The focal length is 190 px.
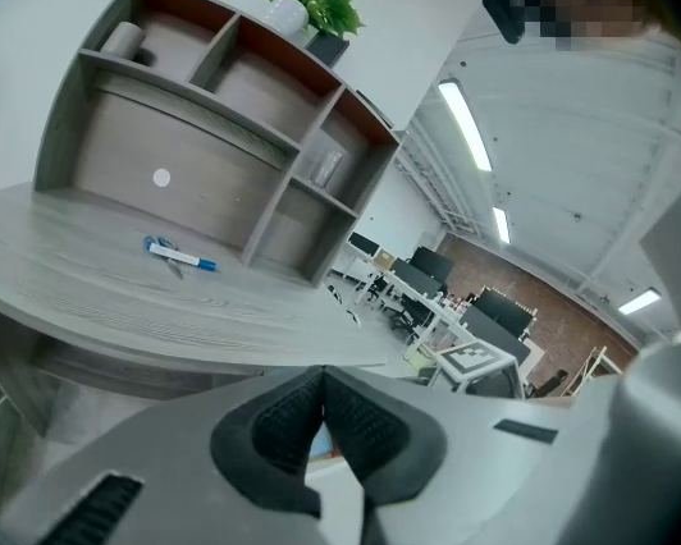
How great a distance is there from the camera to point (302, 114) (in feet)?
1.55

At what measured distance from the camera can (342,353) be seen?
38.1cm

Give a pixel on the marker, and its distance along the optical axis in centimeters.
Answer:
(183, 256), 31.4 centimeters

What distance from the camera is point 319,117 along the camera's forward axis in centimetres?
40.0

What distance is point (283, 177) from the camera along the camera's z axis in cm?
44.3

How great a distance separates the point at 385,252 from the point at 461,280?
308.8 centimetres

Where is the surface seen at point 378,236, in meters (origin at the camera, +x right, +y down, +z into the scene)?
(0.873, -0.837, 4.377)

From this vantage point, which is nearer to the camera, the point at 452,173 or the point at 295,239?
the point at 295,239

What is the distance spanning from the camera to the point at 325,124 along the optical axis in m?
0.52

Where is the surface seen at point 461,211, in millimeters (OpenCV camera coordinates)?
(2778, -1373, 3978)

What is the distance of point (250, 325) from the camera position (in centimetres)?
29.7

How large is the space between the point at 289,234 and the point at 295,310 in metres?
0.31

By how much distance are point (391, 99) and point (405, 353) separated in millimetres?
2546

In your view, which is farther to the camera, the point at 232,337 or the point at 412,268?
the point at 412,268

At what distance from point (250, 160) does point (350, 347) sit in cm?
56.8

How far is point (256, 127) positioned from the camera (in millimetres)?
363

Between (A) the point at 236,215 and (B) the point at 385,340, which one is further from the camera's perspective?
(B) the point at 385,340

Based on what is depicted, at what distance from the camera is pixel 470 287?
4.55m
